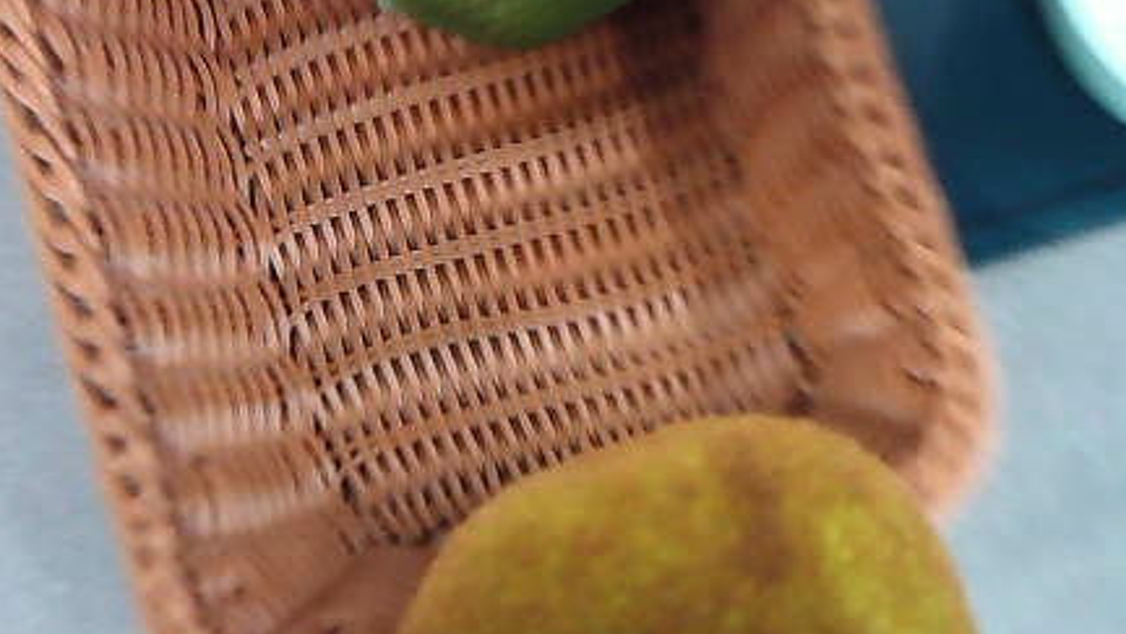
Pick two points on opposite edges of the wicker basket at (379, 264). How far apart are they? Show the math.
True span ≈ 19.9 cm
Edges: (50, 276), (877, 32)
Span in pixels = √((877 − 50)² + (276 − 32)²) = 862 px
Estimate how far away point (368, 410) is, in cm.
32.1
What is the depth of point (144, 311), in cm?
27.8
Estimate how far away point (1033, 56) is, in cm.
34.1
